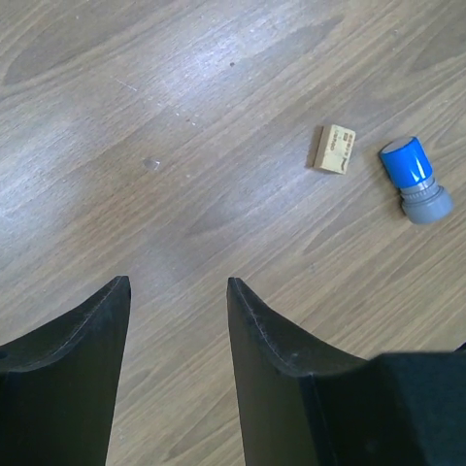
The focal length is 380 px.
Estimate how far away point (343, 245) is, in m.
0.308
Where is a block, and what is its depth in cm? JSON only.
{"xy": [332, 155], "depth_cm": 27.8}
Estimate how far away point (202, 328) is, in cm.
28.9
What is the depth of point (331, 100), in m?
0.284
